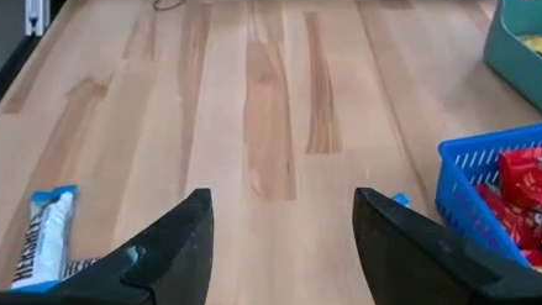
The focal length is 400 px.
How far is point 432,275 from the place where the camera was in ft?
0.235

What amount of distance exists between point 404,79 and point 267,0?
0.210m

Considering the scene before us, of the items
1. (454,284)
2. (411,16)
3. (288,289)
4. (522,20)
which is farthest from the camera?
(411,16)

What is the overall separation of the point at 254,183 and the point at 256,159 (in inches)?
0.97

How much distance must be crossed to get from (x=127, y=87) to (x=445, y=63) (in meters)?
0.334

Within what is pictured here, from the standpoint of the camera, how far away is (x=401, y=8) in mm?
514

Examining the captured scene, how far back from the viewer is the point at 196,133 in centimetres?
35.2

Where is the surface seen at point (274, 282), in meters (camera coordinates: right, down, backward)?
(0.002, 0.085, -0.267)

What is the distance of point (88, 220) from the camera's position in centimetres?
28.9

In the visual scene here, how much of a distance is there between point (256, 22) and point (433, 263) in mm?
443

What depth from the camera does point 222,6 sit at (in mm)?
499

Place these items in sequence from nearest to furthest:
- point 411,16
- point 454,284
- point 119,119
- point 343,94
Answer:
point 454,284
point 119,119
point 343,94
point 411,16

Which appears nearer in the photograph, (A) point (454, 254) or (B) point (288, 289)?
(A) point (454, 254)

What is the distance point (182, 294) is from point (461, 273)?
47 millimetres

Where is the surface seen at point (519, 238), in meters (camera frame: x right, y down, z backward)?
(0.160, 0.056, -0.265)

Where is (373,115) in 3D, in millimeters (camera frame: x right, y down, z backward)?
(95, -35, -379)

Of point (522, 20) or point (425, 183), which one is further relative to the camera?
point (522, 20)

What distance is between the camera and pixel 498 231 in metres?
0.235

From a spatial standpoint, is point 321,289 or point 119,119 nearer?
point 321,289

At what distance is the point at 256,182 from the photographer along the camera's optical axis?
32.0cm

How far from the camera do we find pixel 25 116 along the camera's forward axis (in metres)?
0.354

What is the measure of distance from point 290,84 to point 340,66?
63 millimetres

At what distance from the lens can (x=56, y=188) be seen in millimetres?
300
